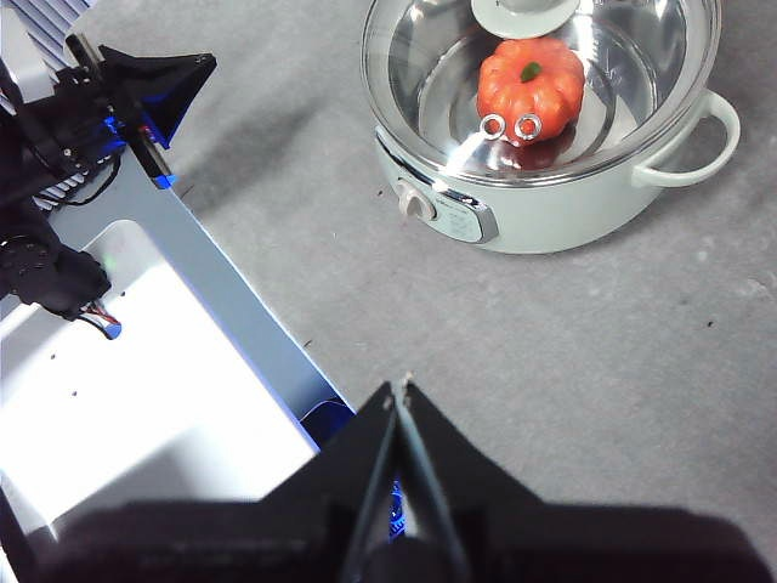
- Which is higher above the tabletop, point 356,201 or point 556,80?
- point 556,80
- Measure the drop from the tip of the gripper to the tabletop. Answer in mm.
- 318 millimetres
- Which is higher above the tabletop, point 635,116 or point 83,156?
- point 83,156
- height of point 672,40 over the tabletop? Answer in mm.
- 99 millimetres
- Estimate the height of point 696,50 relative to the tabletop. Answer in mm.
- 125 millimetres
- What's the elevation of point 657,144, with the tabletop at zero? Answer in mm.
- 128 millimetres
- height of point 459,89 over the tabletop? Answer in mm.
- 40 millimetres
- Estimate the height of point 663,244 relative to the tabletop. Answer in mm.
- 0 millimetres
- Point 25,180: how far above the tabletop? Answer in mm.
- 163 millimetres
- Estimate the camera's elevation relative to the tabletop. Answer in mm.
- 450 millimetres
